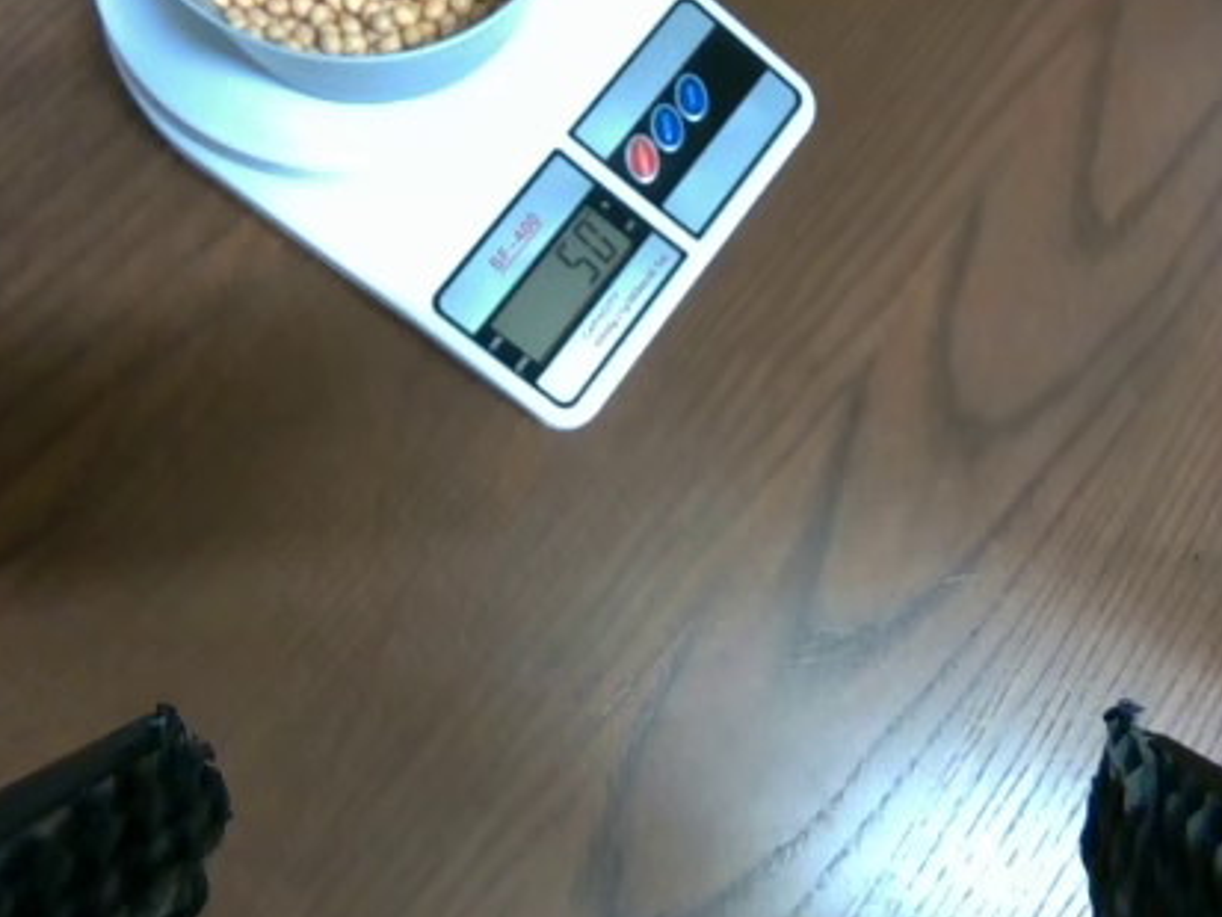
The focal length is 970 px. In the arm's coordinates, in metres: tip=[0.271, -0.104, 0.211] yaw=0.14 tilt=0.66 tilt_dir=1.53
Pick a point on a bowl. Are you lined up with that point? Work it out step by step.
Bowl: at (353, 78)
Spot straight below the gripper: (563, 677)
Offset right in the picture ≈ -0.063 m
Offset up in the picture ≈ 0.159 m
Picture right, in the arm's axes = (cos(yaw), sin(yaw)) = (cos(0.14), sin(0.14)) = (0.990, 0.140)
Picture up, in the arm's axes = (-sin(yaw), cos(yaw)) = (-0.140, 0.990)
Move = offset right * picture right + offset up * picture up = -0.063 * (0.990, 0.140) + 0.159 * (-0.140, 0.990) = (-0.085, 0.149) m
Target = tip + move = (0.271, -0.104) + (-0.085, 0.149) = (0.186, 0.045) m
Length of the move = sqrt((-0.085)^2 + 0.149^2) = 0.172 m
Lined up (within 0.02 m)? 0.172 >= 0.02, so no
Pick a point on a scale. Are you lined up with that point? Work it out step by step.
Scale: at (525, 202)
Spot straight below the gripper: (563, 677)
Offset right in the picture ≈ -0.017 m
Offset up in the picture ≈ 0.149 m
Picture right, in the arm's axes = (cos(yaw), sin(yaw)) = (cos(0.14), sin(0.14)) = (0.990, 0.140)
Picture up, in the arm's axes = (-sin(yaw), cos(yaw)) = (-0.140, 0.990)
Move = offset right * picture right + offset up * picture up = -0.017 * (0.990, 0.140) + 0.149 * (-0.140, 0.990) = (-0.038, 0.145) m
Target = tip + move = (0.271, -0.104) + (-0.038, 0.145) = (0.233, 0.041) m
Length of the move = sqrt((-0.038)^2 + 0.145^2) = 0.150 m
Lined up (within 0.02 m)? 0.150 >= 0.02, so no
